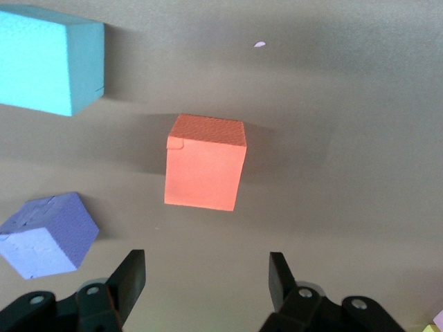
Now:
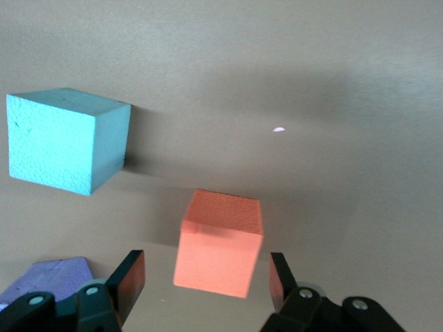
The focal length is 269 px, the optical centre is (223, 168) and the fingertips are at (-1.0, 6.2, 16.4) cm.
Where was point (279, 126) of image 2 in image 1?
[261, 41]
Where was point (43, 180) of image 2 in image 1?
[20, 102]
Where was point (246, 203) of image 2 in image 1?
[230, 124]
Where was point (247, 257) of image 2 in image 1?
[233, 169]
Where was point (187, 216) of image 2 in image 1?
[172, 134]
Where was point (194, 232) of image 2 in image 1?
[180, 148]
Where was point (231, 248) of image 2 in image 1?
[217, 162]
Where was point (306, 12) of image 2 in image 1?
out of view
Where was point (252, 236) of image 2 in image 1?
[237, 149]
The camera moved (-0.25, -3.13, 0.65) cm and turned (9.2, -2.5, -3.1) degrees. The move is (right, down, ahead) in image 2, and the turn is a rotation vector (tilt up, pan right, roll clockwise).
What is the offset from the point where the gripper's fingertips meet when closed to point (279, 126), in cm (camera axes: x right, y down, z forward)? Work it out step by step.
In image 1: (261, 41)
Lens distortion: small
Corrected for the turn = (261, 41) rotated by (-9.2, 2.5, 3.1) degrees = (276, 92)
Disparity in y = 92 - 126 = -34 px
Pixels from centre = 92 - 168 = -76 px
Depth = (focal length * move down - pixels from centre * move ahead) / disparity = (269 * (-3.13) - (-76) * 0.65) / (-34) = (-841.97 - (-49.4)) / (-34) = -792.57 / (-34) = 23.3 cm
Right of the camera = (x - centre x) * depth / focal length = (279 - 223) * 23.3 / 269 = 4.9 cm
Down from the camera = (y - centre y) * depth / focal length = (126 - 168) * 23.3 / 269 = -3.6 cm
From the fingertips = (right, down, depth) - fingertips = (4.9, -3.6, 23.3) - (-1.0, 6.2, 16.4) = (5.9, -9.8, 6.9) cm
Between the fingers? no
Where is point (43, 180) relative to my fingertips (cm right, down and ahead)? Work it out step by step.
In image 1: (20, 102)
Lens distortion: small
Corrected for the turn = (20, 102) rotated by (-9.2, 2.5, 3.1) degrees = (46, 138)
Disparity in y = 138 - 180 = -42 px
Pixels from centre = 138 - 168 = -30 px
Depth = (focal length * move down - pixels from centre * move ahead) / disparity = (269 * (-3.13) - (-30) * 0.65) / (-42) = (-841.97 - (-19.5)) / (-42) = -822.47 / (-42) = 19.6 cm
Right of the camera: about -13.3 cm
Down from the camera: about 0.9 cm
From the fingertips = (right, down, depth) - fingertips = (-13.3, 0.9, 19.6) - (-1.0, 6.2, 16.4) = (-12.3, -5.3, 3.2) cm
Between the fingers? no
